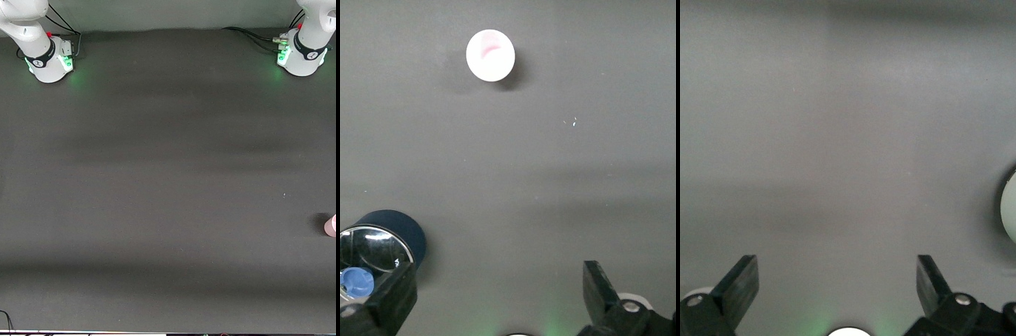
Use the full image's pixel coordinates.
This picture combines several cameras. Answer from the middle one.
(1) Tell me how far it is between the spot at (635, 164) and the small pale-pink plastic cup located at (491, 56). I need it in centimetres. No need to be exact. Use a full sentence.
Solution: The distance from the spot at (635, 164) to the small pale-pink plastic cup located at (491, 56) is 35 cm.
(2) So how far is the spot at (611, 161) from the spot at (537, 213)? I need it in centimetres. No need to be exact. Reply in plain English.
Solution: Straight-line distance, the spot at (611, 161) to the spot at (537, 213): 18 cm.
(3) So how far away from us is the spot at (399, 87) in this picture? I need it in centimetres. No need to be exact. Use a full sentence.
Solution: The spot at (399, 87) has a depth from the camera of 54 cm.
(4) the depth at the spot at (537, 213)? I need it in centimetres. No need to be exact. Use a full sentence.
Solution: In this image, the depth of the spot at (537, 213) is roughly 60 cm.
(5) Give me the range from the camera to the spot at (611, 161). I need it in centimetres. No need to be exact. Use a full sentence.
Solution: The range from the camera to the spot at (611, 161) is 56 cm.
